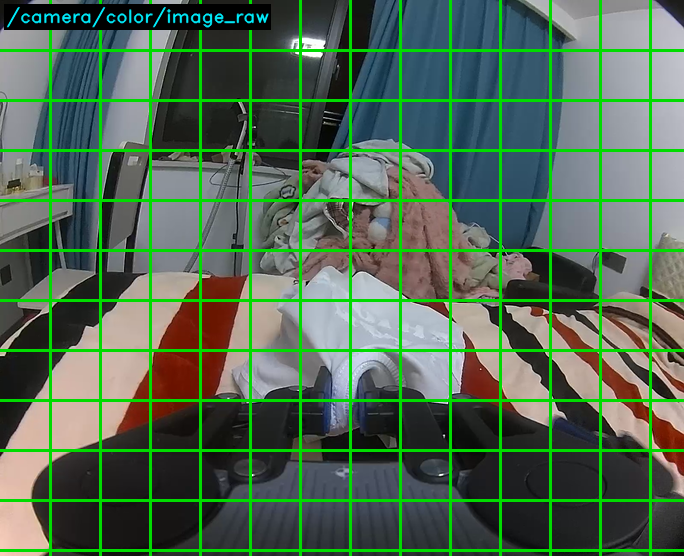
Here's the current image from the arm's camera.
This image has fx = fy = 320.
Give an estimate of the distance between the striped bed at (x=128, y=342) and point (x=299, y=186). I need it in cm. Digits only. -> 107
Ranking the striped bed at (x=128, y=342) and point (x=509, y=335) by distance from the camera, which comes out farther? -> point (x=509, y=335)
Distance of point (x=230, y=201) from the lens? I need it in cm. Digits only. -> 137
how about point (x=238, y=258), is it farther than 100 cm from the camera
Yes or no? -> Yes.
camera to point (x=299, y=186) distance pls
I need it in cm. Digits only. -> 127
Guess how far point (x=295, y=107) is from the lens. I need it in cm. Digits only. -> 149
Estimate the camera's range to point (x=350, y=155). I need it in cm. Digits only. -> 128
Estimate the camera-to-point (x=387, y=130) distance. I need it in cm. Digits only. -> 146
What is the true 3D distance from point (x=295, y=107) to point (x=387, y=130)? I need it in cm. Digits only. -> 51
